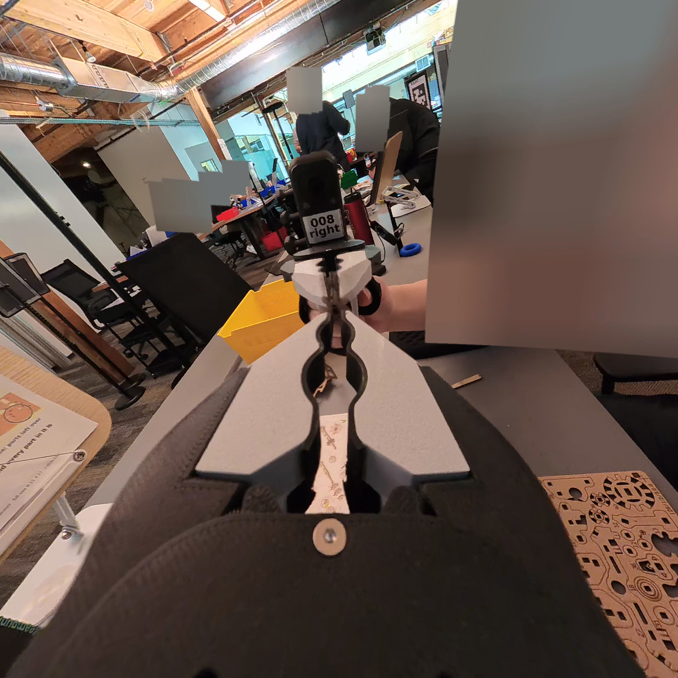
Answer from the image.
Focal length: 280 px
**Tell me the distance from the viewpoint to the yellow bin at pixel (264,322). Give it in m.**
0.56

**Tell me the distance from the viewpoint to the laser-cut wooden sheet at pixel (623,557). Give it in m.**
0.21

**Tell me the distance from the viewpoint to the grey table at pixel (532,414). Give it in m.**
0.33

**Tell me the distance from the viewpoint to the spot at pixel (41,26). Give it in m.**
2.94

